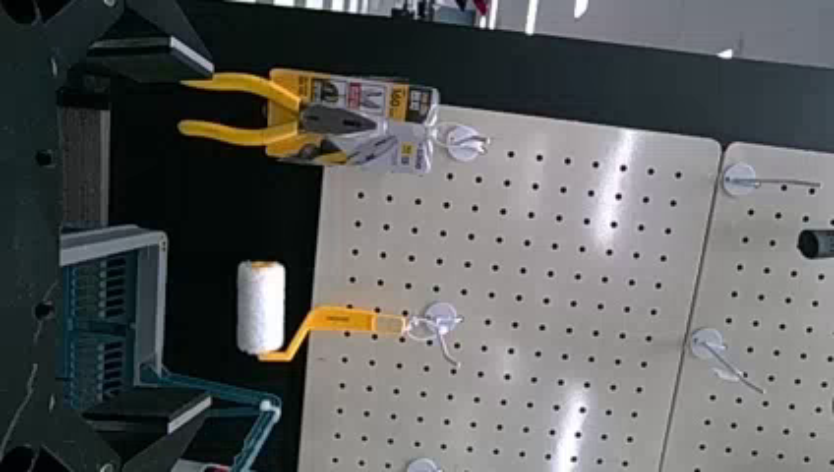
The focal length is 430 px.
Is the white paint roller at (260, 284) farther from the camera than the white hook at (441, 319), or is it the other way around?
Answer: white hook
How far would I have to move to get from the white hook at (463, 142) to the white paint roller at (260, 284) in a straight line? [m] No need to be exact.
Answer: 0.23
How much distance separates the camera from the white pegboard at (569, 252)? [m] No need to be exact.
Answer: 0.44
